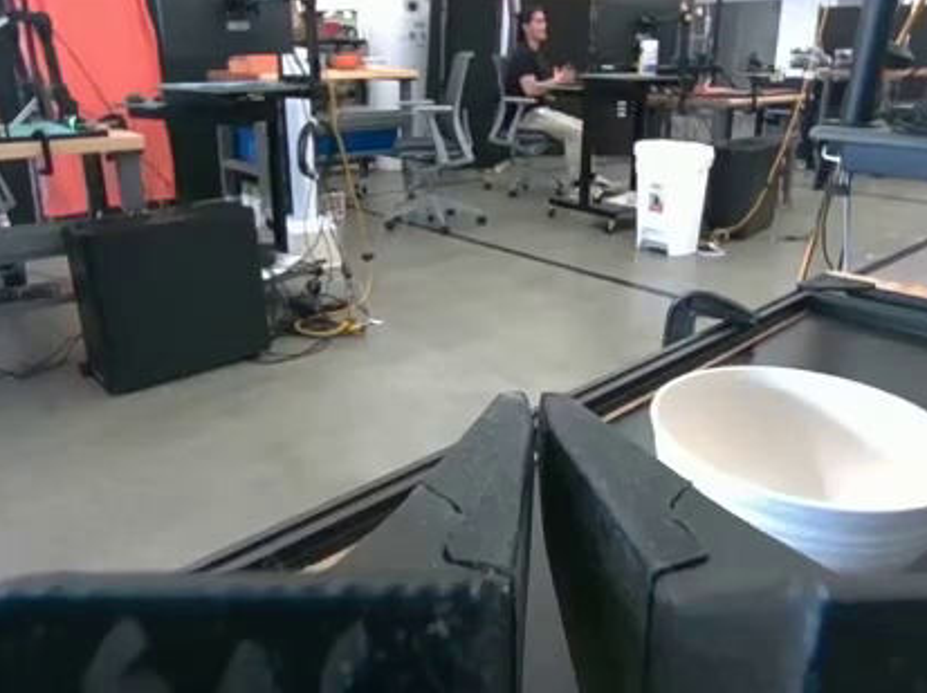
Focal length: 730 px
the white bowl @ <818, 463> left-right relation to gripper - right
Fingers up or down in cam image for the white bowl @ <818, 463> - down
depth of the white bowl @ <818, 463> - 0.407 m
